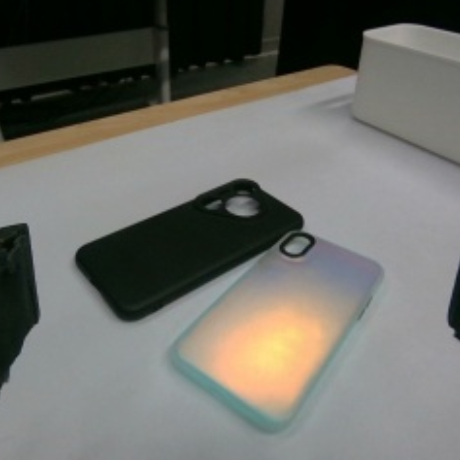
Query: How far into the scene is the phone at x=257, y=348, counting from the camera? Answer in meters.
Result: Approximately 0.237 m.
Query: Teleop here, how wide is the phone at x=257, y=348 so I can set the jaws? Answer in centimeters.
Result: I'd say 7.1 cm.
